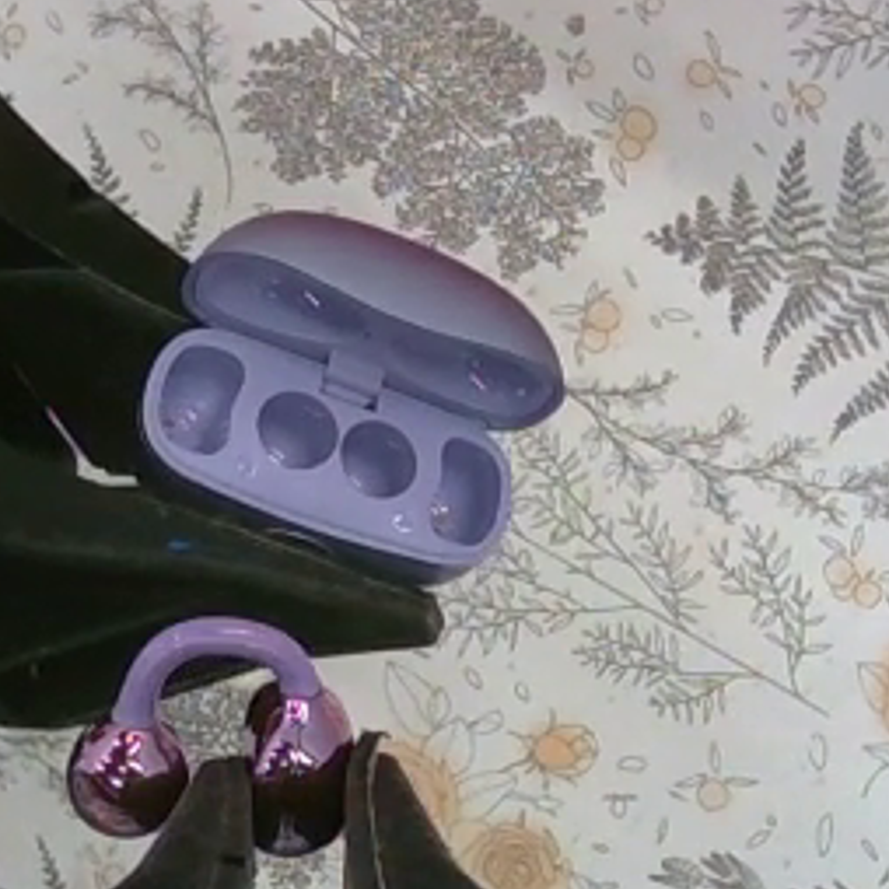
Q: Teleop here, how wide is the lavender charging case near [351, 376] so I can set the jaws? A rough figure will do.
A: Probably around 0.05 m.
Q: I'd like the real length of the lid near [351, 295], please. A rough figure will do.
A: Roughly 0.06 m at its longest.
